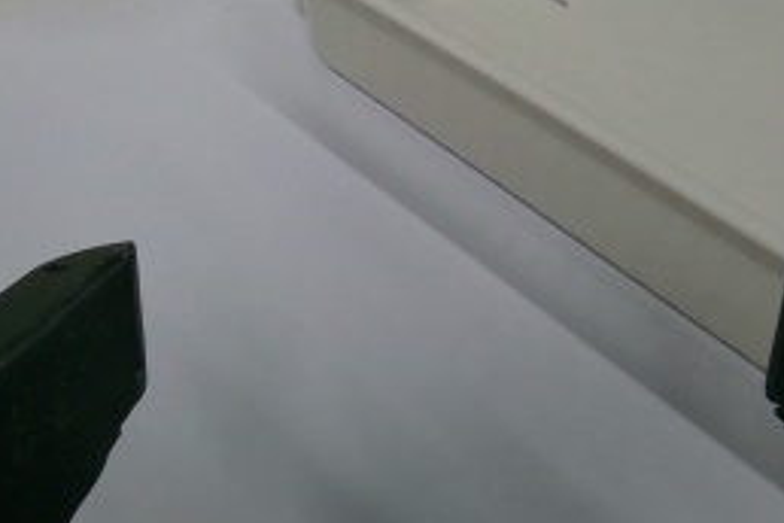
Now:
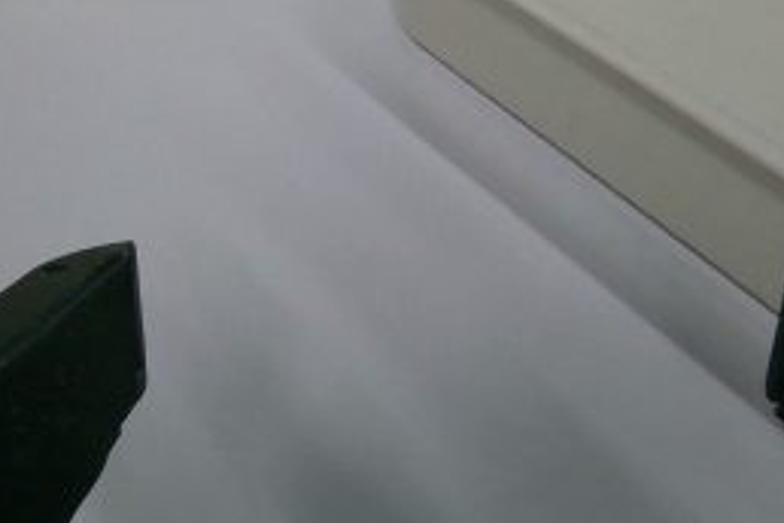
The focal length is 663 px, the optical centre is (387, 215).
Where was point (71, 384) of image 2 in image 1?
on the gripper
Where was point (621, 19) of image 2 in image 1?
[520, 41]
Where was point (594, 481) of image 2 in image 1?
[499, 461]
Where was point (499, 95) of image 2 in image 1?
[408, 114]
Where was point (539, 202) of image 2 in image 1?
[446, 210]
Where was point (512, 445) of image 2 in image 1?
[424, 433]
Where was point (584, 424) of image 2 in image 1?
[490, 409]
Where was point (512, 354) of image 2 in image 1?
[423, 350]
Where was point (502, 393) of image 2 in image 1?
[415, 386]
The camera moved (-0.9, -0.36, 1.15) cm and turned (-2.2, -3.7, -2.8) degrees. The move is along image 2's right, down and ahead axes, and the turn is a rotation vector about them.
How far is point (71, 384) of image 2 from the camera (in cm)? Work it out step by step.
In image 1: it moves with the camera, so can't triangulate
Depth ≈ 7.0 cm
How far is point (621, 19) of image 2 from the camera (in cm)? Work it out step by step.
In image 1: (520, 41)
Lens distortion: small
Without the rotation = (520, 41) rotated by (2.2, 3.7, 2.8) degrees = (576, 18)
Parallax in x = 576 − 621 = -45 px
Pixels from centre = 576 − 387 = 189 px
Depth = (focal length × move right − pixels from centre × move ahead) / parallax = (663 × (-0.9) − 189 × 1.15) / (-45) = (-596.7 − 217.35) / (-45) = -814.05 / (-45) = 18.1 cm
